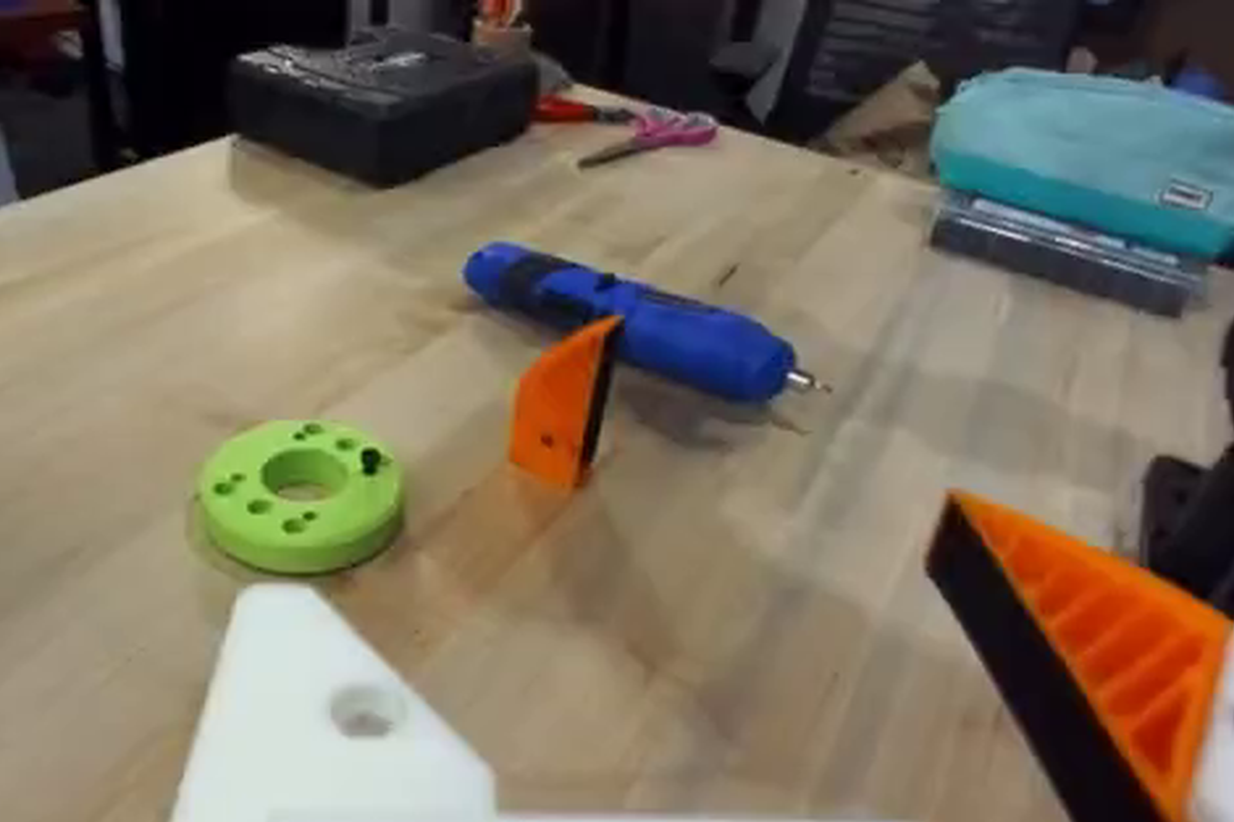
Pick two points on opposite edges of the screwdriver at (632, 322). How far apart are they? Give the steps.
Actual span ≈ 23.0 cm
Edges: (465, 267), (829, 388)
Span in the image = √((829 - 465)² + (388 - 267)²) = 384 px
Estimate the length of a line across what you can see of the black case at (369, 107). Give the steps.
Actual span ≈ 25.8 cm
Edges: (232, 107), (531, 107)
Span in the image = 531 - 232 = 299 px
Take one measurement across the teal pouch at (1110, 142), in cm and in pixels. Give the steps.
Actual span ≈ 10.7 cm
Edges: (1088, 225), (1127, 83)
Span in the image = √((1127 - 1088)² + (225 - 83)²) = 147 px
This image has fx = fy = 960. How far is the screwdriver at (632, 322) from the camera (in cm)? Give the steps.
Depth = focal length × actual span / span in the image = 960 × 23.0 / 384 = 57.5 cm
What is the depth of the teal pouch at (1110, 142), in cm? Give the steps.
Depth = focal length × actual span / span in the image = 960 × 10.7 / 147 = 69.9 cm
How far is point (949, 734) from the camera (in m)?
0.37
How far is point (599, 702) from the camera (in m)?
0.36
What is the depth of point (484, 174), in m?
0.78
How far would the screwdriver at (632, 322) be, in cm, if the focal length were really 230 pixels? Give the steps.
Depth = focal length × actual span / span in the image = 230 × 23.0 / 384 = 13.8 cm
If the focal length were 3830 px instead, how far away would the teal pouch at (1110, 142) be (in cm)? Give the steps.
Depth = focal length × actual span / span in the image = 3830 × 10.7 / 147 = 278.8 cm
